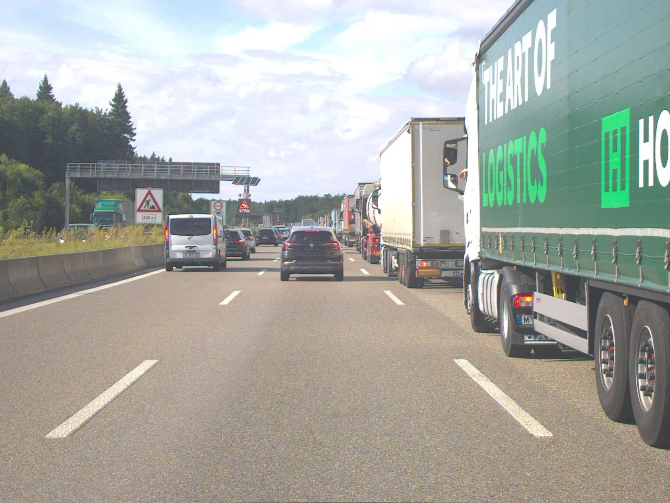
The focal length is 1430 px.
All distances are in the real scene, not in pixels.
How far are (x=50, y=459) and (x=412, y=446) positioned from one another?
2.51 metres

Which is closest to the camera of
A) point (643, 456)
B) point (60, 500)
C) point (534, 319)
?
point (60, 500)

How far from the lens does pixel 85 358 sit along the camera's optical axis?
16884 millimetres

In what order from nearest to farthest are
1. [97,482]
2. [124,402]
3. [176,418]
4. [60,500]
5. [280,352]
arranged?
1. [60,500]
2. [97,482]
3. [176,418]
4. [124,402]
5. [280,352]

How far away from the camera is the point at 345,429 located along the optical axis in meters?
10.9

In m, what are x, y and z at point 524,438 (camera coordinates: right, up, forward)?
(1.39, -1.35, 10.49)

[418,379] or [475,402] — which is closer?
[475,402]

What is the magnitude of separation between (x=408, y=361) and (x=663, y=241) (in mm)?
7339

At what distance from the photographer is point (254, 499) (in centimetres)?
807

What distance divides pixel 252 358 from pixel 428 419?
5.70m

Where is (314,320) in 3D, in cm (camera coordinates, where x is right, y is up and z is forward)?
(-33, -112, 2357)

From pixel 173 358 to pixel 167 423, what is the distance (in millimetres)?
5511

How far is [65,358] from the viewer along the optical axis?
16.8 m

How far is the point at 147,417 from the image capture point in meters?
11.7

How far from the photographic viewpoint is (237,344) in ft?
61.6

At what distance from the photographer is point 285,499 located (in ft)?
26.8

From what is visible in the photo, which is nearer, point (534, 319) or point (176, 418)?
point (176, 418)

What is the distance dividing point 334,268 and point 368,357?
73.8 feet

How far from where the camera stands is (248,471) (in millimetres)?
8949

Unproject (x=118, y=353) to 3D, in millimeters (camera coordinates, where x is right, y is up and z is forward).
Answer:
(-2633, -1229, 17458)

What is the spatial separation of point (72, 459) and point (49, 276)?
84.2ft

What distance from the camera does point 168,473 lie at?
8.98 meters

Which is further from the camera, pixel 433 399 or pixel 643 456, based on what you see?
pixel 433 399
